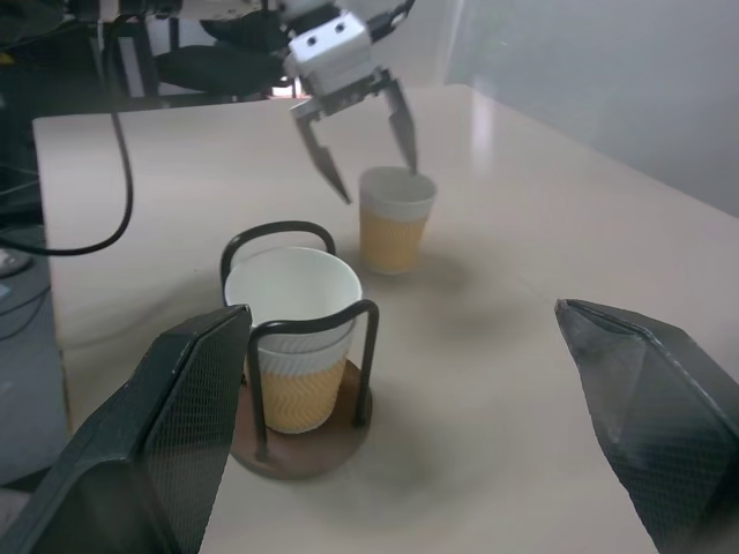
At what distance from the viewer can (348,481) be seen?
27.7 cm

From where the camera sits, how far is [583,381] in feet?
0.30

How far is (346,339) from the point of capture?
0.24 m

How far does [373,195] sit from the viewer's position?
37.8 centimetres

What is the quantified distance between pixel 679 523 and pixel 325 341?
0.581 ft

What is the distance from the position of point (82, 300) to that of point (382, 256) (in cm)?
25.9

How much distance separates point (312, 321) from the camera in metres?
0.21

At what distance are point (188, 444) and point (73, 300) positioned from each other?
0.38 meters

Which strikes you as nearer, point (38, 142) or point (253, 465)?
point (253, 465)

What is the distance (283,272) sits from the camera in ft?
0.88

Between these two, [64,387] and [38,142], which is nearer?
[64,387]

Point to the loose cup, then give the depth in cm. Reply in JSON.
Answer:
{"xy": [395, 219], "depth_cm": 38.8}

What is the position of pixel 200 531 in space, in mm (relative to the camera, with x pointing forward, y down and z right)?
(71, 40, -26)

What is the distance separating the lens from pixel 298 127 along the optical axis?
0.33 m

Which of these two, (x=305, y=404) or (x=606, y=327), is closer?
(x=606, y=327)

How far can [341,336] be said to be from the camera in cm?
23.7

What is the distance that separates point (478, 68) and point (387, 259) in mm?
666

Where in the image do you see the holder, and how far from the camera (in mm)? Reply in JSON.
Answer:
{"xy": [303, 444], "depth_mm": 288}

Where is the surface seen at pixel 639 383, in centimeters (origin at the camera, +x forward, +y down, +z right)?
(7.3, 1.7, 4.5)
